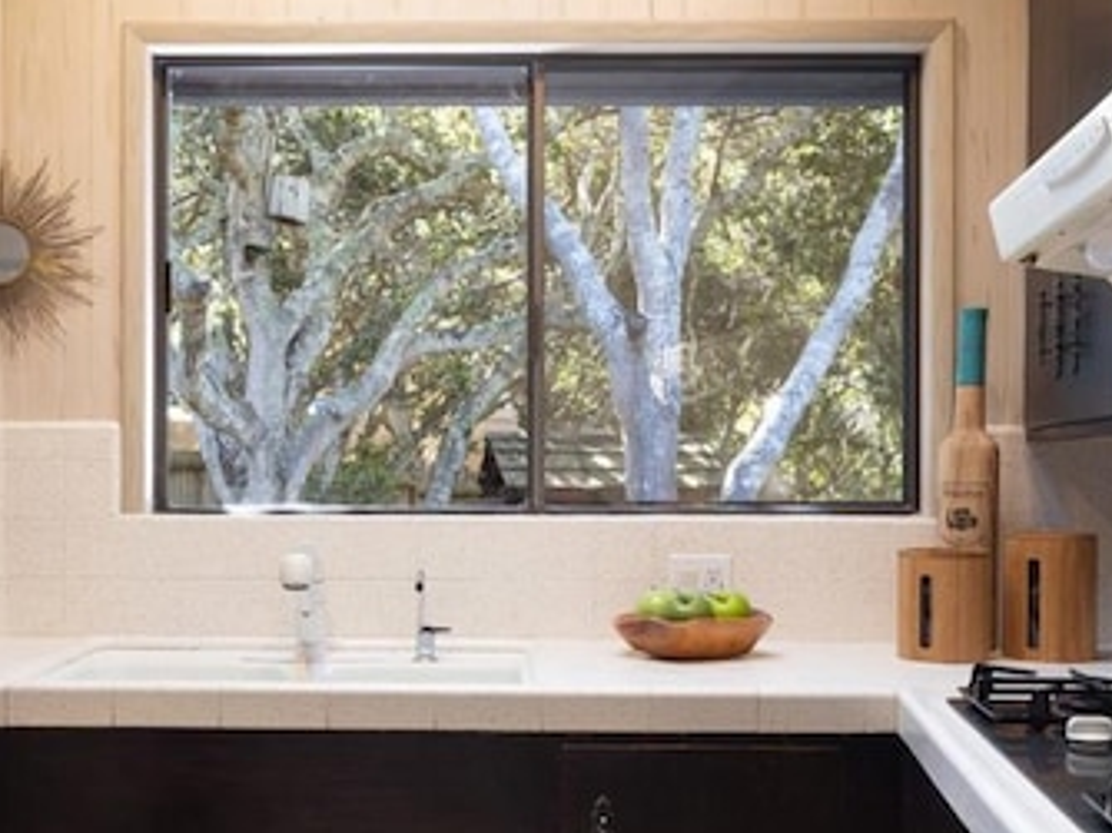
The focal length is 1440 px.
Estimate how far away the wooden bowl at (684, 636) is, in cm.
230.3
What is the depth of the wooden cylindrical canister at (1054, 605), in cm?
229.3
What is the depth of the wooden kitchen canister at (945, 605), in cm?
230.5
